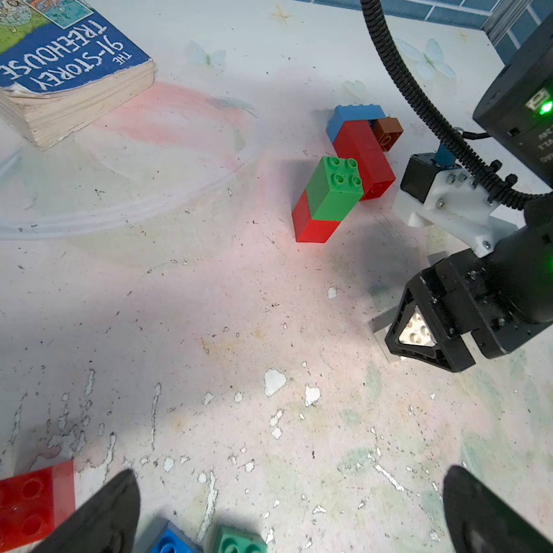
Before grasping the red plate at x=21, y=502, what lateral and vertical alignment move is needed (cm)? Return JSON. Use signs: + is left and up.

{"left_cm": 13.9, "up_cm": -7.3}

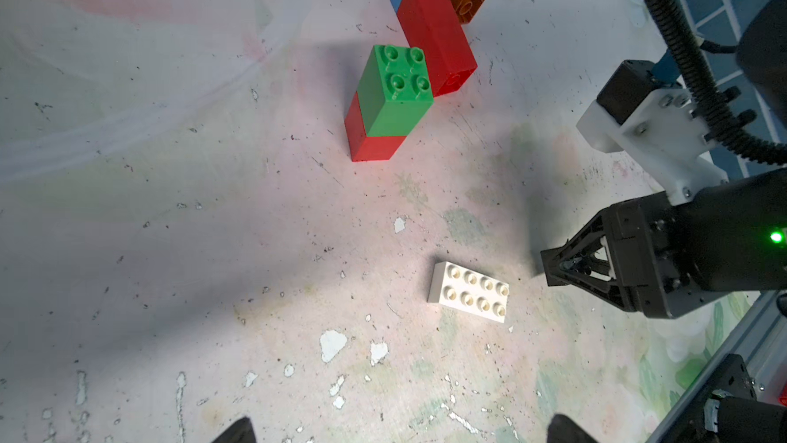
Before grasping the long red brick at x=439, y=36, what lateral and vertical alignment move is needed (cm)? Return JSON. Use signs: + is left and up.

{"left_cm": -3.1, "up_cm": 12.4}

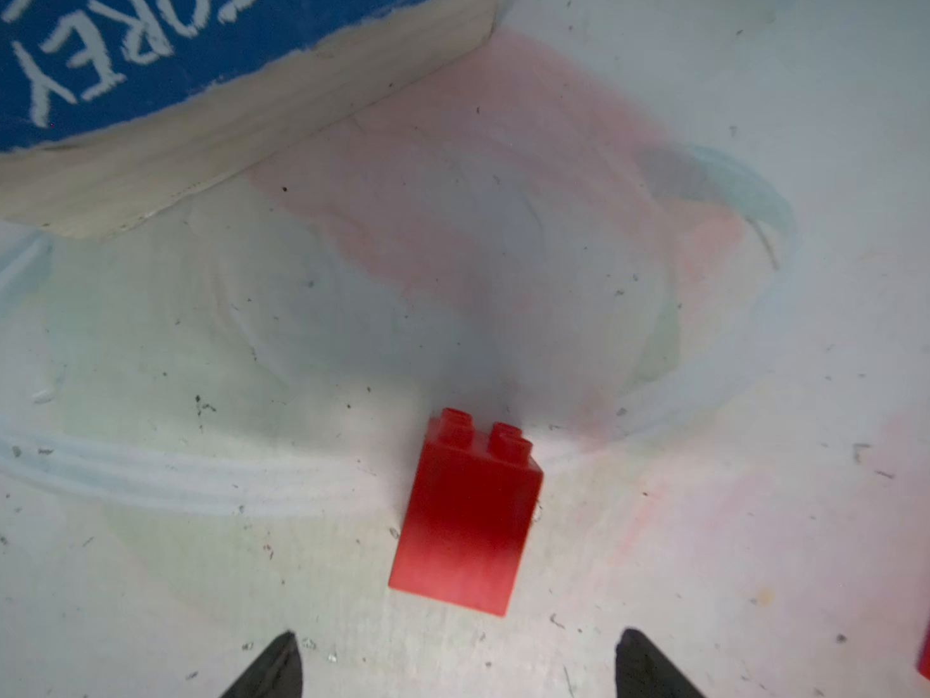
Before grasping the small red lego brick at x=466, y=521, what lateral and vertical alignment move is needed (cm)? Return JSON. Positive means left and up.

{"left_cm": -0.2, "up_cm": 1.1}

